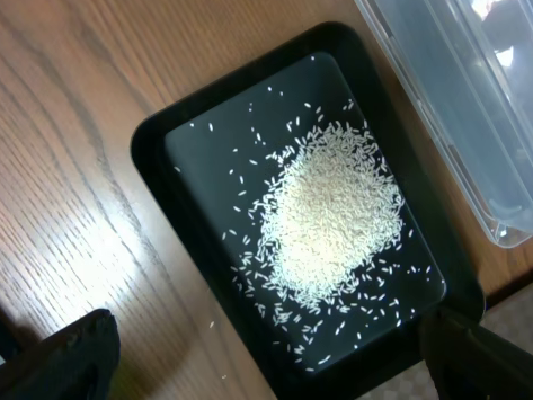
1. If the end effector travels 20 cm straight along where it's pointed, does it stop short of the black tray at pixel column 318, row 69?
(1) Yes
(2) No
1
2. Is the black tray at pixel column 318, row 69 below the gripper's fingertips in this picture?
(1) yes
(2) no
2
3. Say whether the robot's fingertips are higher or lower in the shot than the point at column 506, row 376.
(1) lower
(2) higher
2
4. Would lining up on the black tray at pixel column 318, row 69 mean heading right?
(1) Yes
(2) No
1
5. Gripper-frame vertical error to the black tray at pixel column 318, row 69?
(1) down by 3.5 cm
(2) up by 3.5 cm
2
